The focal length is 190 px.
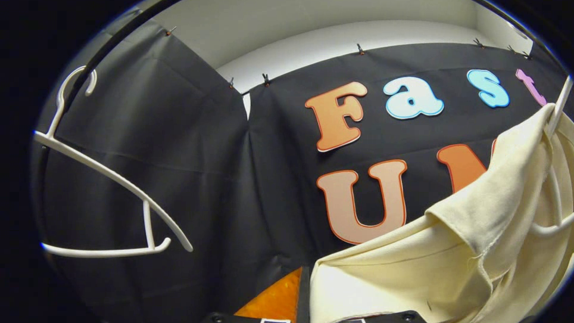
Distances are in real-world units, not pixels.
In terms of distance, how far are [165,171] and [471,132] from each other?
99.7 centimetres

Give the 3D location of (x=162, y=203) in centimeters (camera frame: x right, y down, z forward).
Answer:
(-34.2, 11.4, 42.4)

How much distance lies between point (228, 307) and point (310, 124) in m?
0.839

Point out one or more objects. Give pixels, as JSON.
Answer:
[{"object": "single cream garment", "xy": [469, 243]}]

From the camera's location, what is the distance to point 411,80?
0.608m

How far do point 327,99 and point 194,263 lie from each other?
0.854 metres

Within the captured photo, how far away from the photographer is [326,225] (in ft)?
2.082

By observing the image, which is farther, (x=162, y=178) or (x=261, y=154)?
(x=261, y=154)

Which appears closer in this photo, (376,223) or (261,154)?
(376,223)

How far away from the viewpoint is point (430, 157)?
49.6 cm

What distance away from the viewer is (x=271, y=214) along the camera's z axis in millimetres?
738

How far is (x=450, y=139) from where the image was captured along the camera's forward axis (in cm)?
46.7

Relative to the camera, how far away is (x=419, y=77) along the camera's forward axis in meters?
0.595

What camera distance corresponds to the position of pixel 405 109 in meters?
0.593

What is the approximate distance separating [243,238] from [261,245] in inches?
3.04

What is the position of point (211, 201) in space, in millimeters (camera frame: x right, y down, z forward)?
(-256, 143, 591)

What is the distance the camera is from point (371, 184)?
58.8 cm

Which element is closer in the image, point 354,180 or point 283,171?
point 354,180
